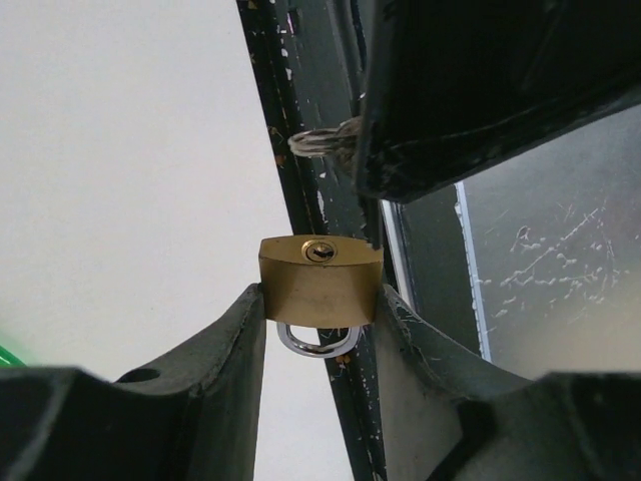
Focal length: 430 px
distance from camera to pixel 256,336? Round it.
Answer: Somewhere near 11cm.
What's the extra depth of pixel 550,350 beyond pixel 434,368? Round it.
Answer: 35cm, approximately.
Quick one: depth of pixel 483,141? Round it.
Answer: I'd say 7cm.
